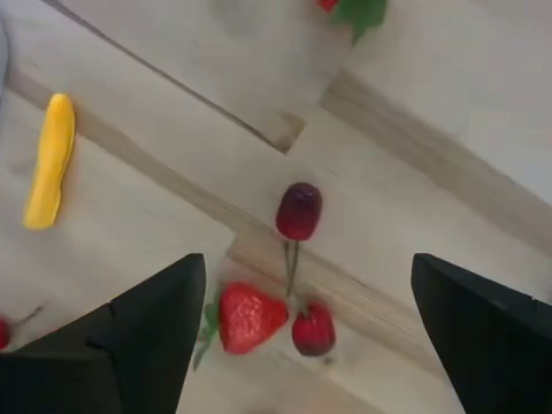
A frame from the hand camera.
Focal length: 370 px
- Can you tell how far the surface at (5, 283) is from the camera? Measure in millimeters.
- 203 millimeters.
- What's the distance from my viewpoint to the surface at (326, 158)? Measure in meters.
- 0.162 meters.
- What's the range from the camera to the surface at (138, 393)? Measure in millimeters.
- 65 millimeters.
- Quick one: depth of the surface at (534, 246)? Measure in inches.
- 6.3 inches.
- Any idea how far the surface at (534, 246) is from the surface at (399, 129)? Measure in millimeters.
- 80 millimeters.
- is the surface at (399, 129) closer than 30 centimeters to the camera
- Yes.
